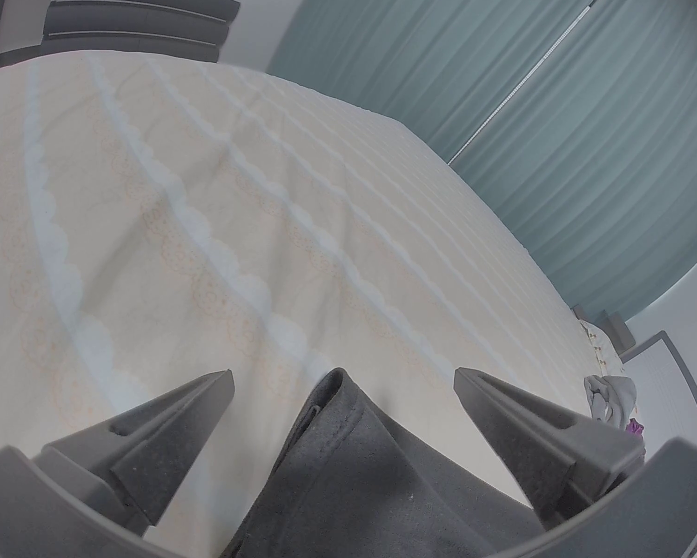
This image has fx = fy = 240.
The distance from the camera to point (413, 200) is 37.0 centimetres.
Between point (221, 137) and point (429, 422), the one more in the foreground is point (429, 422).
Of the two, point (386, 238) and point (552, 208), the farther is point (552, 208).
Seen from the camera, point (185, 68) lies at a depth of 21.8 centimetres.
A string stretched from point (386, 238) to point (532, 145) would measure 141.2 centimetres.
